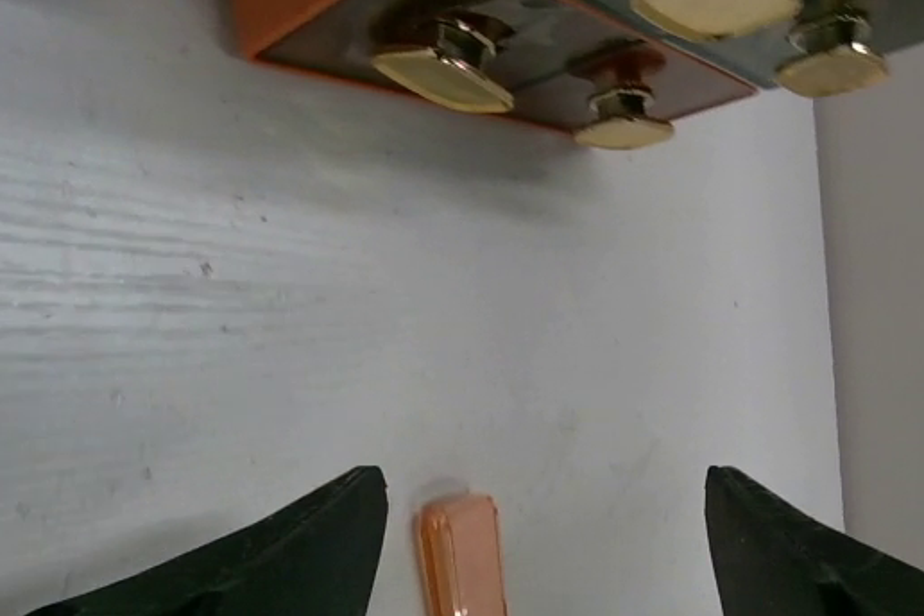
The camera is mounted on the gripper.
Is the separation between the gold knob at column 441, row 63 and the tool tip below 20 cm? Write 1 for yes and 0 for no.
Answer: 1
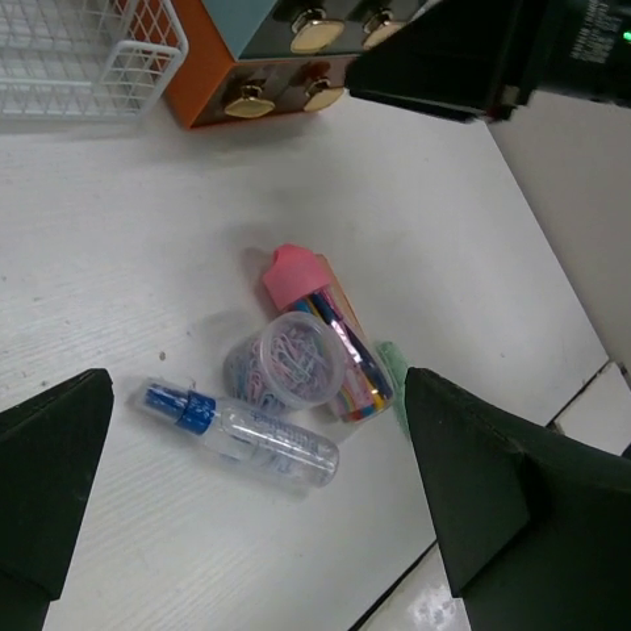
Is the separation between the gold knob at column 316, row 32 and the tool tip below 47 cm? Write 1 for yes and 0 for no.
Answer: 1
